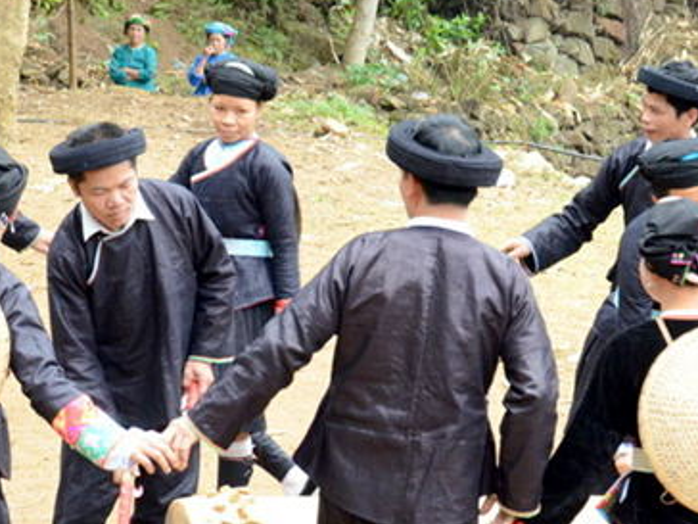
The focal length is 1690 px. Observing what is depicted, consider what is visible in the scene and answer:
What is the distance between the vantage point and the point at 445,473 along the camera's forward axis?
176 inches

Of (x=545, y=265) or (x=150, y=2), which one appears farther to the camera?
(x=150, y=2)

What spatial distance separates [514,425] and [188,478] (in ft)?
6.28

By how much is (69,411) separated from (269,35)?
760 inches

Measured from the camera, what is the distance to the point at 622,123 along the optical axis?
2420 cm

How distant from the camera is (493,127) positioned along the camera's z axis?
22.1m

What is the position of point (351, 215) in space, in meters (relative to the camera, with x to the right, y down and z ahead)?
(0.02, -0.37, 13.68)

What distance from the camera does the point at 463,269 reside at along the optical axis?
447 centimetres

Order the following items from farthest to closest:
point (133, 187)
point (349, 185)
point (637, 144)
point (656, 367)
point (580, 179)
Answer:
1. point (580, 179)
2. point (349, 185)
3. point (637, 144)
4. point (133, 187)
5. point (656, 367)

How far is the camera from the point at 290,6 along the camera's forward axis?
24253 mm

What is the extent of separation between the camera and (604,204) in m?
6.69

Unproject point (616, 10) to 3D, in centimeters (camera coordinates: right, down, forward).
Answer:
(417, -391, 2651)

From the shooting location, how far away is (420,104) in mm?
21326

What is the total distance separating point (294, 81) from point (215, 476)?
1300 cm

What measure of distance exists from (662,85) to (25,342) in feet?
8.71

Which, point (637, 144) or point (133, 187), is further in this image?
point (637, 144)

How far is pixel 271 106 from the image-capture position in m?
18.2

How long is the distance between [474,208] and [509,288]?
9976 millimetres

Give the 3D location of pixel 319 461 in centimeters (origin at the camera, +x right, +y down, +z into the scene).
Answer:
(-8, 54, 460)

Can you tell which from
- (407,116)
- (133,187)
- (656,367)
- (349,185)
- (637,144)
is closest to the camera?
(656,367)

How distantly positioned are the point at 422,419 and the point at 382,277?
391mm

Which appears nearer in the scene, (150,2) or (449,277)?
(449,277)

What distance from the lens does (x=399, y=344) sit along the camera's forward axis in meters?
4.46
